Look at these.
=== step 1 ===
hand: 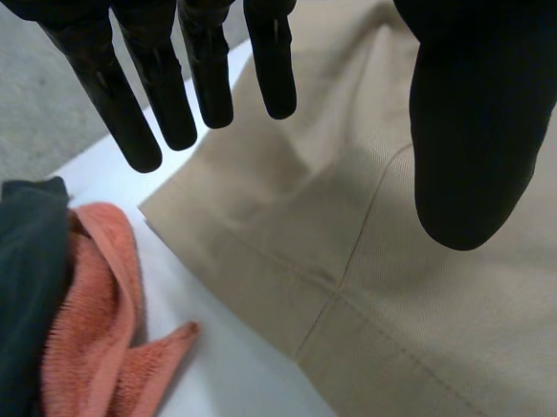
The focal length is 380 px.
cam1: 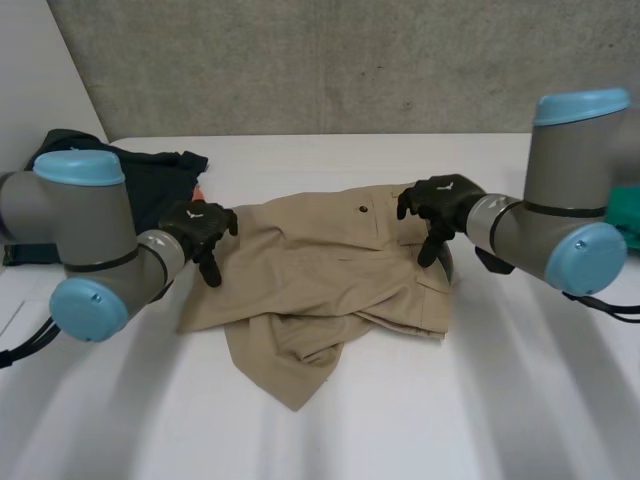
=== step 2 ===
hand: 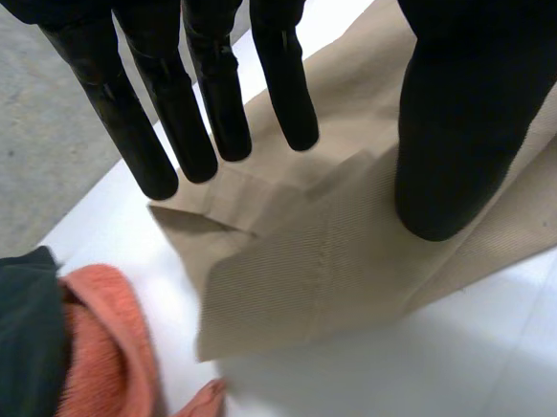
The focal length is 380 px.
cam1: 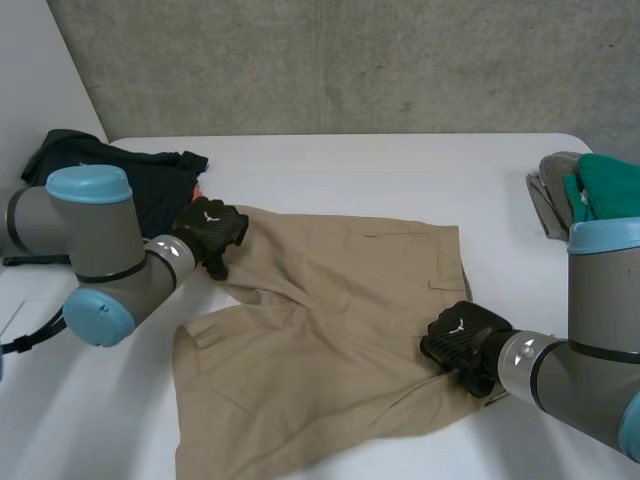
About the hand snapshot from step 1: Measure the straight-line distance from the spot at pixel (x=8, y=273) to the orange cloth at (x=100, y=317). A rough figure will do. 6 cm.
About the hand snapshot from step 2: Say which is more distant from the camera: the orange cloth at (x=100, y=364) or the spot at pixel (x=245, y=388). The orange cloth at (x=100, y=364).
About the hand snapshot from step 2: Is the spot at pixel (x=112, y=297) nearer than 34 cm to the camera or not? Yes.
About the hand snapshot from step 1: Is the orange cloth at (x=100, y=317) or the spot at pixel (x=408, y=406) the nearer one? The spot at pixel (x=408, y=406).
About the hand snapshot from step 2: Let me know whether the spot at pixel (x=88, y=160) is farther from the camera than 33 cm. Yes.
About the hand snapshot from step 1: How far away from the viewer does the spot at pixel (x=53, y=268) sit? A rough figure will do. 20 cm.
